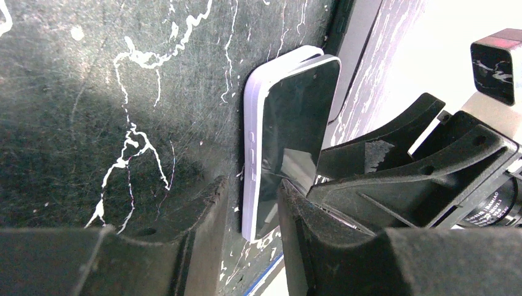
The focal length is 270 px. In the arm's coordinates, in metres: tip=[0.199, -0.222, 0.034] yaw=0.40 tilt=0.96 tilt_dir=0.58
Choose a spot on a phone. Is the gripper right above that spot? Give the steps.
Phone: at (289, 103)
Where the gripper would land: (224, 167)
Gap right in the picture ≈ 0.039 m
Gap up in the picture ≈ 0.030 m
Picture right, in the arm's axes = (cos(yaw), sin(yaw)) = (cos(0.40), sin(0.40)) = (0.921, 0.389)
Picture up, in the arm's axes = (-sin(yaw), cos(yaw)) = (-0.389, 0.921)
Move = gap right * picture right + gap up * picture up = 0.039 * (0.921, 0.389) + 0.030 * (-0.389, 0.921) = (0.024, 0.043) m
New position = tip + move = (0.199, -0.222) + (0.024, 0.043) = (0.223, -0.179) m
Distance to move = sqrt(0.024^2 + 0.043^2) = 0.049 m
Lined up (within 0.02 m)? 0.049 >= 0.02, so no
